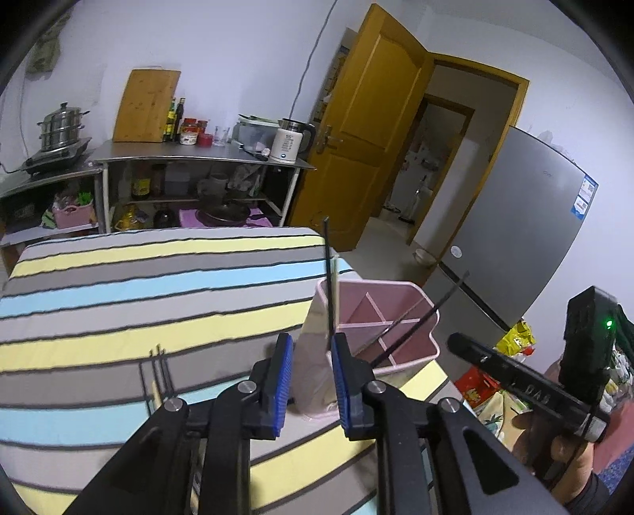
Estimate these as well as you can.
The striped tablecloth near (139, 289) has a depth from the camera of 30.7 cm.
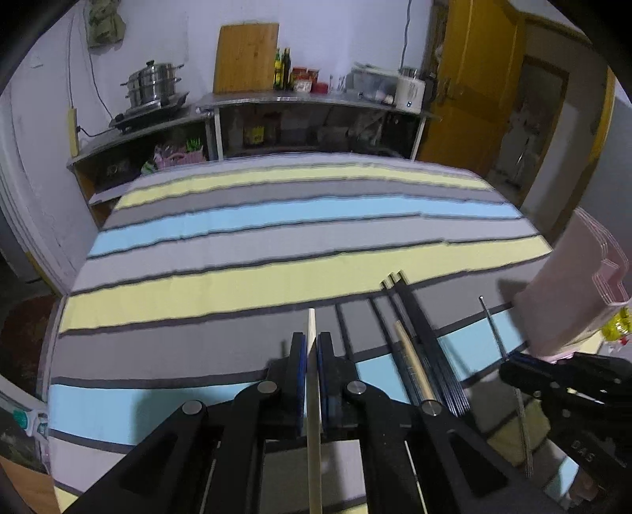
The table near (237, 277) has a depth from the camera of 20.7 cm.
